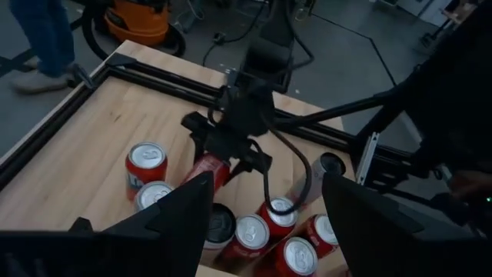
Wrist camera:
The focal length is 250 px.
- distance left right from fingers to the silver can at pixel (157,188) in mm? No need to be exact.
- Maybe 142 mm left.
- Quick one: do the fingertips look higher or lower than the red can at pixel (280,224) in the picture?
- The fingertips are higher in the picture.
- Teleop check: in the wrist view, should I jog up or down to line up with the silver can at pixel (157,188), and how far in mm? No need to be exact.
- 135 mm down in the tool frame.
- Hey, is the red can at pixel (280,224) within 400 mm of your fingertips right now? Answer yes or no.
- Yes.
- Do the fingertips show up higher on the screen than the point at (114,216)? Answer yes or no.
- Yes.
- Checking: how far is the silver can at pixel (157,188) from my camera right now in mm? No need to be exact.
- It's roughly 364 mm from the lens.
